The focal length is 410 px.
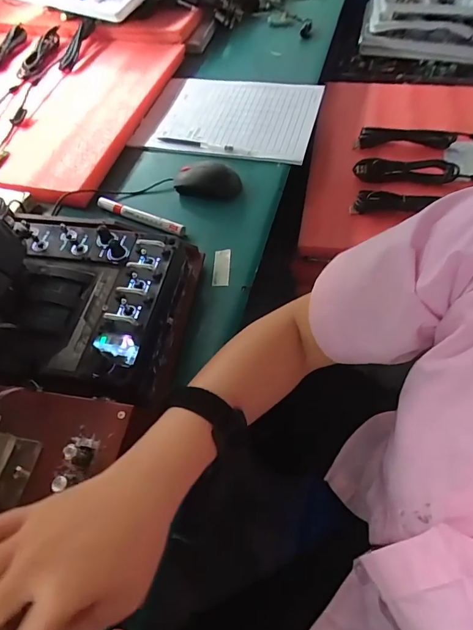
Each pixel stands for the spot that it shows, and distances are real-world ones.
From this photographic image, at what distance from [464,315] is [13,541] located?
0.310 metres

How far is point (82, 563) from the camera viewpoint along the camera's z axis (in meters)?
0.233

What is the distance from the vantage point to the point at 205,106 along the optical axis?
27.33 inches

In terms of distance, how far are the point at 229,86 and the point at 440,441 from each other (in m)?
0.694

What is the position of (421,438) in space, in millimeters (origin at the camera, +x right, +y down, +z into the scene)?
(130, 87, 286)

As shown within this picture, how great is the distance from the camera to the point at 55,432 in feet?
1.102

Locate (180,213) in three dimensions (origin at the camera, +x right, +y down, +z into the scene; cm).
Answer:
(-7.8, -14.2, 57.6)

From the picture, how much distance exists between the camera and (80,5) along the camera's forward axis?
2.482ft

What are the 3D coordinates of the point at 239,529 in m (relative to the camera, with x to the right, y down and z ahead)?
(0.005, 0.378, 0.717)

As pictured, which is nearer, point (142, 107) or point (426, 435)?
point (426, 435)

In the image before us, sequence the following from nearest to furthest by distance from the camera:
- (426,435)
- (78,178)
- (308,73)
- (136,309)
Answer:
(426,435), (136,309), (78,178), (308,73)

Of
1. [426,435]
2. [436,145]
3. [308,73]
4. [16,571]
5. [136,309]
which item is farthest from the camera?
[308,73]

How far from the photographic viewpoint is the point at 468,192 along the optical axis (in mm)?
293

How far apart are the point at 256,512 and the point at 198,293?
45.2 centimetres

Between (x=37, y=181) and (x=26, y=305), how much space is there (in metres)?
0.261

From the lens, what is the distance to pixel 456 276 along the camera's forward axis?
263mm

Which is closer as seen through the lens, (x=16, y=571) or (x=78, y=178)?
(x=16, y=571)

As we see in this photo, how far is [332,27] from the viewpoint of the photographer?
2.712 feet

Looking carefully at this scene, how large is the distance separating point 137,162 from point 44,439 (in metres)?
0.469

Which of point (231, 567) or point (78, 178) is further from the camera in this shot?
point (231, 567)

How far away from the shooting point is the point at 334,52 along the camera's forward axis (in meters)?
0.899

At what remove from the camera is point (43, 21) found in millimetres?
848

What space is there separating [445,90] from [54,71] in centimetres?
71.9
